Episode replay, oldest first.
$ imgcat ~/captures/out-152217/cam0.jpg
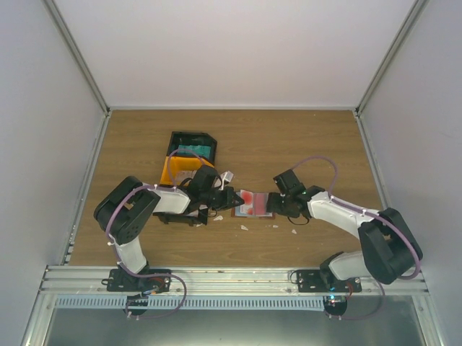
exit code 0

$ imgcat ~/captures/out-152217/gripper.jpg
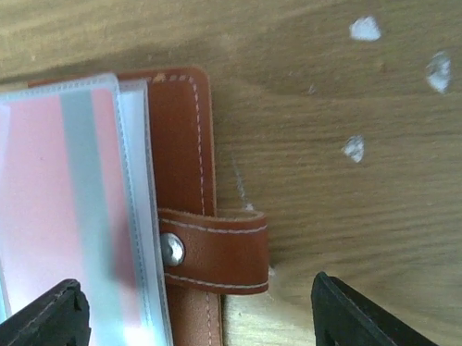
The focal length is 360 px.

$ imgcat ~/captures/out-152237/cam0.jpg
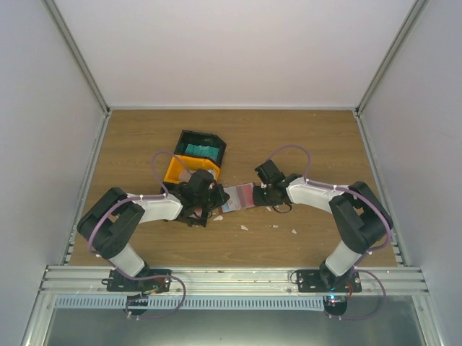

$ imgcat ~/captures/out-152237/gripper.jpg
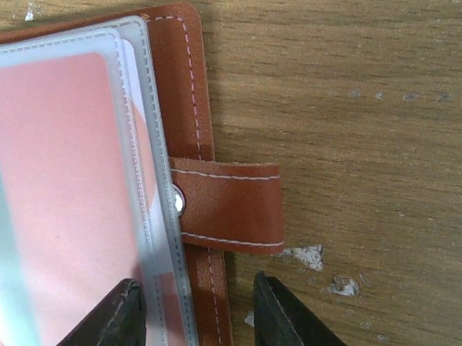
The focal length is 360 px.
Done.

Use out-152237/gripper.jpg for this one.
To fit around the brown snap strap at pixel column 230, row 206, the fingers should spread 23 millimeters.
